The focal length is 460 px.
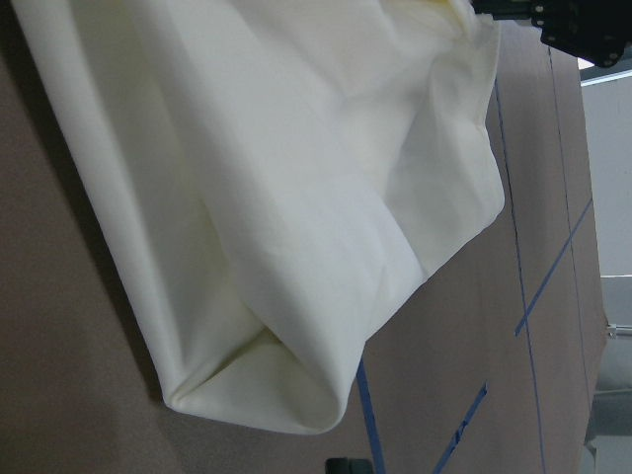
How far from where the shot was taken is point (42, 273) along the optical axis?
144mm

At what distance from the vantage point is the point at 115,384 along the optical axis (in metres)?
0.161

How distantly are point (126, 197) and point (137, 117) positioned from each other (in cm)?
3.1

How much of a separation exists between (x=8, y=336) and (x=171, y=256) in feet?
0.195

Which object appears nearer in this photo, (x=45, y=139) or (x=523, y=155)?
(x=45, y=139)

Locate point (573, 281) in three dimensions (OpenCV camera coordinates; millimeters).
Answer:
(498, 82, 890)

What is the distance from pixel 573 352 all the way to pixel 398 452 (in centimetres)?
69.0

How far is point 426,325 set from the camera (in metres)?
0.361

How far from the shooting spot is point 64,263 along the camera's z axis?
150 mm

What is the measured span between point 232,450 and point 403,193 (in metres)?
0.210

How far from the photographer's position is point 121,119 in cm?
16.6

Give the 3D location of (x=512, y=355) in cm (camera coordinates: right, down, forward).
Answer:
(23.2, 13.8, 54.4)

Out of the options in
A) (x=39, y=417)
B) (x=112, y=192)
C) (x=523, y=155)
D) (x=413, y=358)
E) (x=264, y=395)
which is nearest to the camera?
(x=39, y=417)

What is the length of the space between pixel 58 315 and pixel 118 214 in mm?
39

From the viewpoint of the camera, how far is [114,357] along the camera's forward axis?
16.1 centimetres

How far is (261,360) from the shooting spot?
199 mm

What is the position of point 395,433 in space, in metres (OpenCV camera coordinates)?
(0.054, 0.133, 0.315)

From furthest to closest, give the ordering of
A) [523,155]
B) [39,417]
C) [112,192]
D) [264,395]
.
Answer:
[523,155]
[264,395]
[112,192]
[39,417]

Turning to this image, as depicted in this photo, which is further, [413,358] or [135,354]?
[413,358]

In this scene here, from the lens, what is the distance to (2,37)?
5.47 inches

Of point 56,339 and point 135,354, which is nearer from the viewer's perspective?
point 56,339

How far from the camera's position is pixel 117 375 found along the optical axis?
16.1 centimetres

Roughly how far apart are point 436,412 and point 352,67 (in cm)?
27.1
